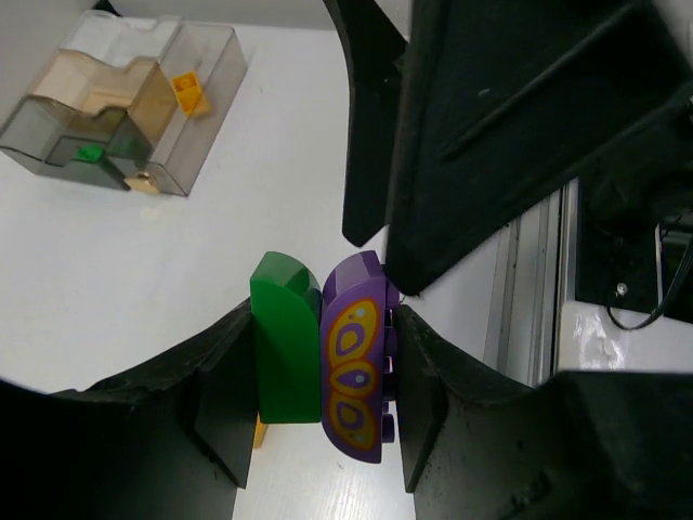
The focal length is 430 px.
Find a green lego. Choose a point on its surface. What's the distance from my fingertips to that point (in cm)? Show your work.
Where the fingertips would meet: at (329, 311), depth ≈ 14.9 cm
Green lego: at (285, 289), depth ≈ 11.9 cm
Ahead = object depth - fingertip depth = 11.9 - 14.9 = -3.0 cm
Right of the fingertips ≈ -1.1 cm
Down from the fingertips ≈ -0.9 cm
Total distance = √(ahead² + right² + down²) = √((-3.0)² + (-1.1)² + (-0.9)²) = 3.3 cm
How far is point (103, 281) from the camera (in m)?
0.48
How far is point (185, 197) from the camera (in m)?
0.52
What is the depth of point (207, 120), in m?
0.53
